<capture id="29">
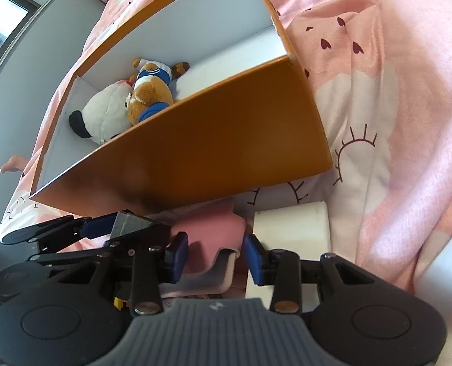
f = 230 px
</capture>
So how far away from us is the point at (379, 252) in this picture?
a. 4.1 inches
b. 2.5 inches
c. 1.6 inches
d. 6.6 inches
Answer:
a. 4.1 inches
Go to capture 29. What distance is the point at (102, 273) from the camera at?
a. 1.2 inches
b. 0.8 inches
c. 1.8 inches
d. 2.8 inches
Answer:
d. 2.8 inches
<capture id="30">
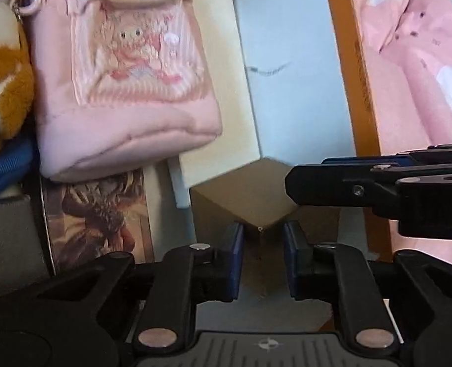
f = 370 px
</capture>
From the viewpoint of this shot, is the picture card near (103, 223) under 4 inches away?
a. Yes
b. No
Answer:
b. No
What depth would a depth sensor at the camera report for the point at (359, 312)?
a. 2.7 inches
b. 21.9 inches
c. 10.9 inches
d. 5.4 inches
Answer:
a. 2.7 inches
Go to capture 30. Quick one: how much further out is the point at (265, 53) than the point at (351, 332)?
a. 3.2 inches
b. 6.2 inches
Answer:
b. 6.2 inches
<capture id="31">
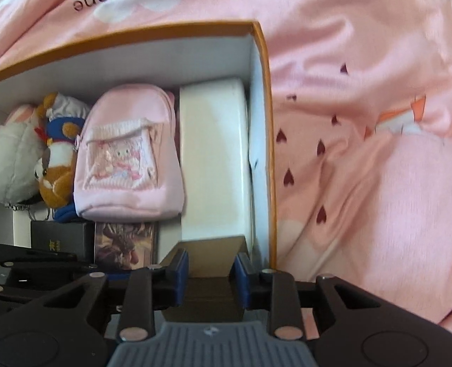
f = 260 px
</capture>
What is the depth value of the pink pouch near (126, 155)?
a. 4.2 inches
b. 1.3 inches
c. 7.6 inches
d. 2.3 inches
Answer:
c. 7.6 inches
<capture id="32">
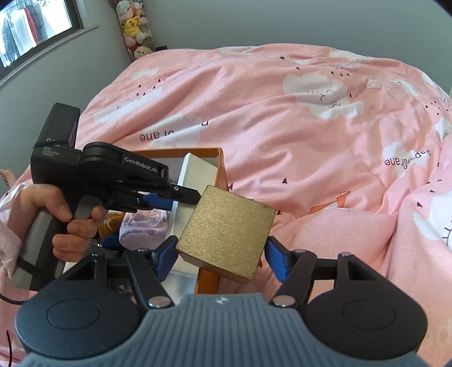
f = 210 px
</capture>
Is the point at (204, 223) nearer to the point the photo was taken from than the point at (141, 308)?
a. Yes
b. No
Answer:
b. No
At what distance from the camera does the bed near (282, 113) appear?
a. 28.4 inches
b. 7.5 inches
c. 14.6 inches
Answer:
c. 14.6 inches
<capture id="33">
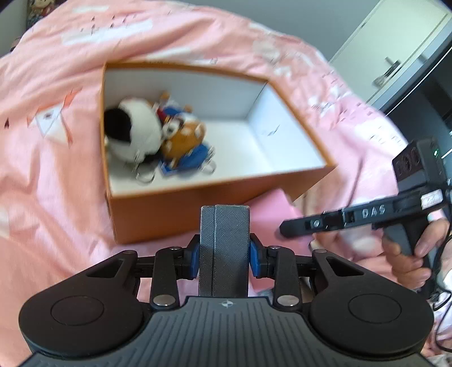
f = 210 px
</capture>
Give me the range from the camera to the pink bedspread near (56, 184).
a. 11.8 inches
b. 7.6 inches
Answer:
b. 7.6 inches
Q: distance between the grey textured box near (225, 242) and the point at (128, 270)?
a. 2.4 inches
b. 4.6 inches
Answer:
a. 2.4 inches
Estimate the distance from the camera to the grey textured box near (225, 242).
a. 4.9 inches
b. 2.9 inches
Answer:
a. 4.9 inches
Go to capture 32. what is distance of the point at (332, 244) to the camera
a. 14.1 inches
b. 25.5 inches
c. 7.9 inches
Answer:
c. 7.9 inches
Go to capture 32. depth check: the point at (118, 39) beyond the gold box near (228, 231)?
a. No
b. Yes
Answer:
b. Yes
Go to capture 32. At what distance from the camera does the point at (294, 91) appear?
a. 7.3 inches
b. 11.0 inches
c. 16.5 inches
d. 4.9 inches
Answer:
c. 16.5 inches
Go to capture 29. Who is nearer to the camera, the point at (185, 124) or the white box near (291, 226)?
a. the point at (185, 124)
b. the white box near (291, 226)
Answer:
a. the point at (185, 124)
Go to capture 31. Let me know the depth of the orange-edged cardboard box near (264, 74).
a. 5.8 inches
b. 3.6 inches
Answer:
a. 5.8 inches
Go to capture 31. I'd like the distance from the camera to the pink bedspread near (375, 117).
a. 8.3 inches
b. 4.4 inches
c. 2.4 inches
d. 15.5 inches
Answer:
a. 8.3 inches
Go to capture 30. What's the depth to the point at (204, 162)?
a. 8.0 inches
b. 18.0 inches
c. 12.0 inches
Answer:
a. 8.0 inches
